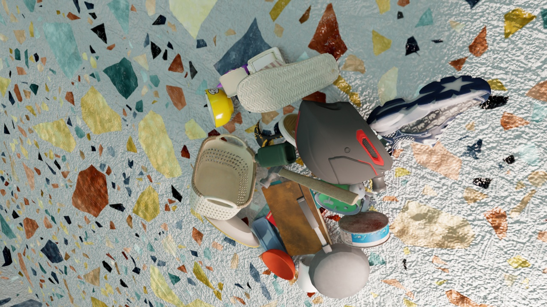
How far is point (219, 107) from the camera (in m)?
1.14
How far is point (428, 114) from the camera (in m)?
0.83
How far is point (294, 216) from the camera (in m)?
1.15
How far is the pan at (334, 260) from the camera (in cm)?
108.7
